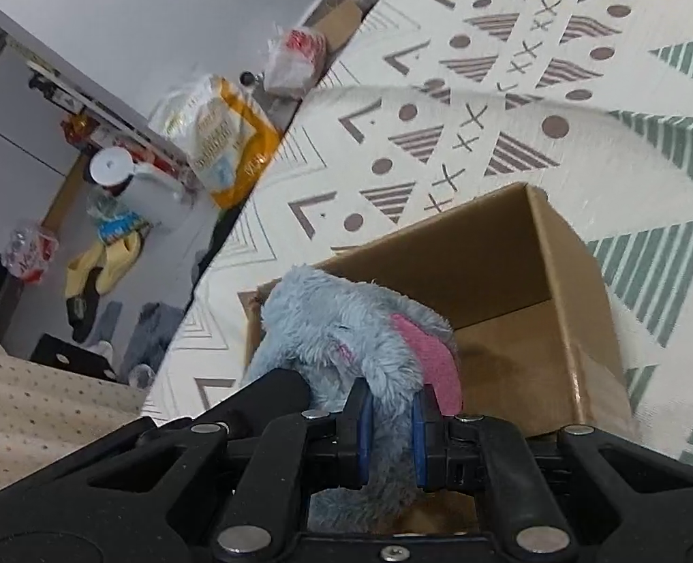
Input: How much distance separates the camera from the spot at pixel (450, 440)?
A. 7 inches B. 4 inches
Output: B
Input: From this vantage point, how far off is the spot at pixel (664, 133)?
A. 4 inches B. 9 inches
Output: B
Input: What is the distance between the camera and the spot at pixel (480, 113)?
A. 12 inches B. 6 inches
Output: A
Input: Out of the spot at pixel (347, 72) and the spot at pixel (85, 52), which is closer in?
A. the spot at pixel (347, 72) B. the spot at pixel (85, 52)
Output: A
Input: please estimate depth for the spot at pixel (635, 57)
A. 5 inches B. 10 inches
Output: B
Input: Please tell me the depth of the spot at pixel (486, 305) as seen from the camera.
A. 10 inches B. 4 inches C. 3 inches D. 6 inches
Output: A
